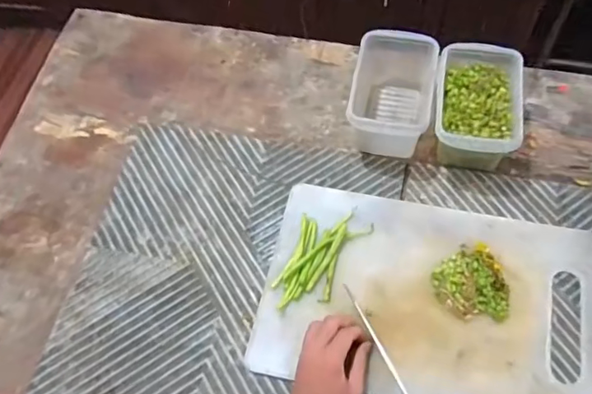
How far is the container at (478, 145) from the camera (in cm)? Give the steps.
Endpoints: (478, 43), (478, 170)
Physical size ≈ 17.1 cm
Apparent size = 170 − 43 = 127 px
Focal length ≈ 500 px
Depth = focal length × physical size / apparent size = 500 × 17.1 / 127 = 67.3 cm
